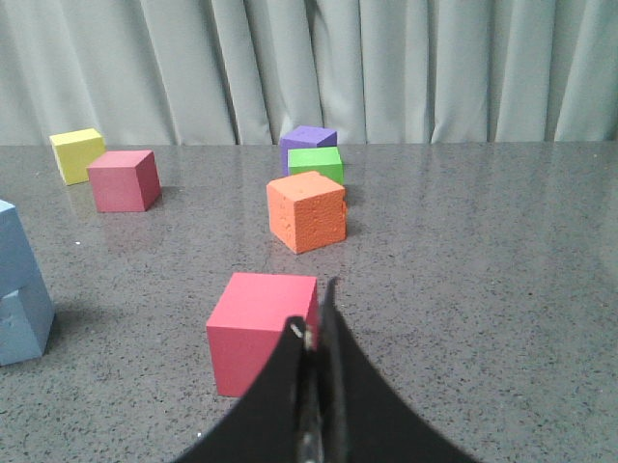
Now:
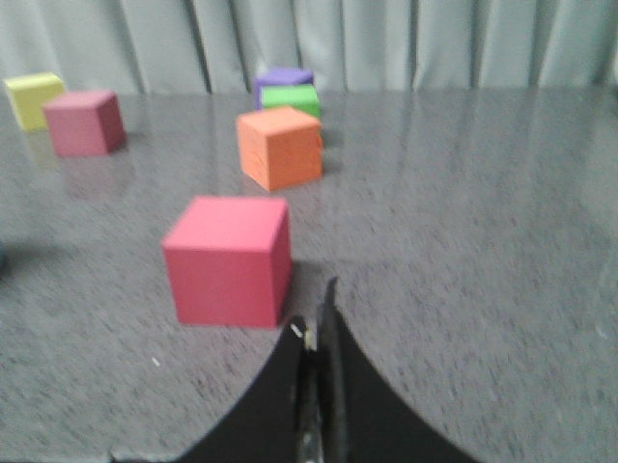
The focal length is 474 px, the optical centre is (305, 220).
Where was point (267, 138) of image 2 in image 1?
[295, 204]
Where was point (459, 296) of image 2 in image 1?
[478, 373]
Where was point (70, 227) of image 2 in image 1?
[113, 288]
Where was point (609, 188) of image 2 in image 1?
out of view
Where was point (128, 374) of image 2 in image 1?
[174, 446]
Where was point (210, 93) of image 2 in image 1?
[238, 145]
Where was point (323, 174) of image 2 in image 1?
[346, 236]
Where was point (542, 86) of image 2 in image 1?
[557, 142]
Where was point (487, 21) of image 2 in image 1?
[503, 81]
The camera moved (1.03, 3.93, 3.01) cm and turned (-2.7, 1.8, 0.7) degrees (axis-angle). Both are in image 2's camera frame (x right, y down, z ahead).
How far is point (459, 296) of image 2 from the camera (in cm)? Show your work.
Same point in image 1: (478, 373)
Lens distortion: small
With the camera's turn undone = (478, 373) rotated by (2.7, -1.8, -0.7) degrees = (461, 345)
Disparity in y = 345 − 296 = 49 px
Pixels from centre = 345 − 220 = 125 px
Depth = (focal length × move down − pixels from centre × move ahead) ÷ disparity = (474 × 3.93 − 125 × 3.01) ÷ 49 = (1862.82 − 376.25) ÷ 49 = 1486.57 ÷ 49 = 30.3 cm
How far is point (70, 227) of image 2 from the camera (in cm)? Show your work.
Same point in image 1: (113, 288)
Lens distortion: small
With the camera's turn undone = (113, 288) rotated by (2.7, -1.8, -0.7) degrees = (97, 269)
Disparity in y = 269 − 227 = 42 px
Pixels from centre = 269 − 220 = 49 px
Depth = (focal length × move down − pixels from centre × move ahead) ÷ disparity = (474 × 3.93 − 49 × 3.01) ÷ 42 = (1862.82 − 147.49) ÷ 42 = 1715.33 ÷ 42 = 40.8 cm
